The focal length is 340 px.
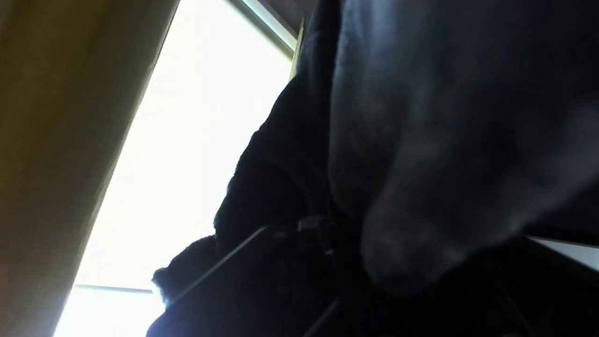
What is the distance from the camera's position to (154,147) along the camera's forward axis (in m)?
0.91

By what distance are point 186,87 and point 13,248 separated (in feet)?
1.91

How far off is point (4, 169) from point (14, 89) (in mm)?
123

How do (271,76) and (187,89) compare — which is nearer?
(187,89)

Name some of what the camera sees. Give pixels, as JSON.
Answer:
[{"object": "robe", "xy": [434, 186]}]

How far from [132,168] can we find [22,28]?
0.40 meters

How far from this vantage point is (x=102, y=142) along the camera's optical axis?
23.24 inches

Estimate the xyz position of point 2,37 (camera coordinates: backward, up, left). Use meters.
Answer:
(-0.512, 0.197, 0.445)

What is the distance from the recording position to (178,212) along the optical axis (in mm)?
970

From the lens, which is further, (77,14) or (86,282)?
(86,282)

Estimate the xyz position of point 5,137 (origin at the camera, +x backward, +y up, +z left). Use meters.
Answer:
(-0.511, 0.049, 0.440)

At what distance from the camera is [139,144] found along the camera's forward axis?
880mm

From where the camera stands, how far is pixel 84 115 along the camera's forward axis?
57.7cm

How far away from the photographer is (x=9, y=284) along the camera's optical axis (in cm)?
50.8

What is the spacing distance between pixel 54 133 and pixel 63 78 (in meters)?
0.09

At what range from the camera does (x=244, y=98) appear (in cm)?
112.2

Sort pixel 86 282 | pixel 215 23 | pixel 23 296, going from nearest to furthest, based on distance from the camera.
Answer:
pixel 23 296
pixel 86 282
pixel 215 23

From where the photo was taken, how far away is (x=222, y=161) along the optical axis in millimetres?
1065
